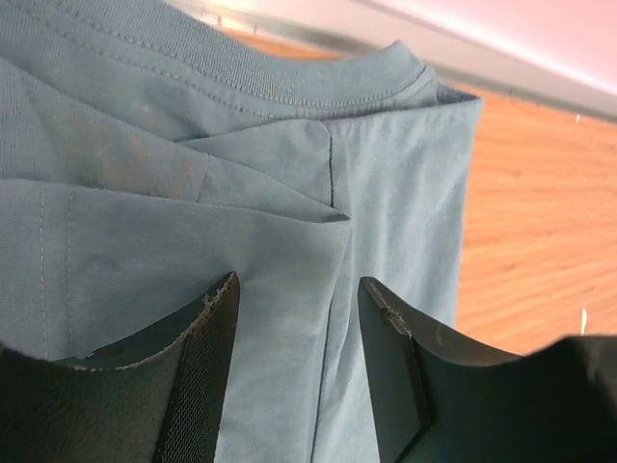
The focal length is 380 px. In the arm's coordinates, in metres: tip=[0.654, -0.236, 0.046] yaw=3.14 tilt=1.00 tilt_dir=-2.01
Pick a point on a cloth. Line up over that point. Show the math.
Cloth: at (174, 156)
Where the gripper would land: (285, 276)
Gap right in the image ≈ -0.044 m
Gap up in the image ≈ 0.047 m
Image right, in the arm's axes = (cos(yaw), sin(yaw)) = (cos(3.14), sin(3.14)) = (-1.000, 0.002)
Image up, in the arm's axes = (-sin(yaw), cos(yaw)) = (-0.002, -1.000)
Move = gap right × image right + gap up × image up = -0.044 × (-1.000, 0.002) + 0.047 × (-0.002, -1.000) = (0.044, -0.047) m
New position = tip + move = (0.654, -0.236) + (0.044, -0.047) = (0.698, -0.283) m
Length of the move = √(0.044² + (-0.047)²) = 0.064 m
Already lined up (within 0.02 m)? 0.064 ≥ 0.02, so no
